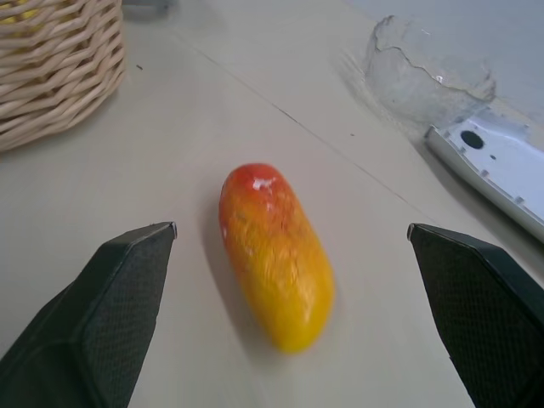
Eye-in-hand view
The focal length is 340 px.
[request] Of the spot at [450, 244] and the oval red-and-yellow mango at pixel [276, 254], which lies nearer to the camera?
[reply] the spot at [450, 244]
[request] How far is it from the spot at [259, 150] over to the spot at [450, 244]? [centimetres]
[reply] ~22.0 centimeters
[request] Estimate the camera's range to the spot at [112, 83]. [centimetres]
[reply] ~22.7 centimeters
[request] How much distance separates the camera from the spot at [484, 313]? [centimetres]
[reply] ~6.8 centimeters
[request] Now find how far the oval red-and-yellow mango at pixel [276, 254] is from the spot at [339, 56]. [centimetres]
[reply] ~36.6 centimeters
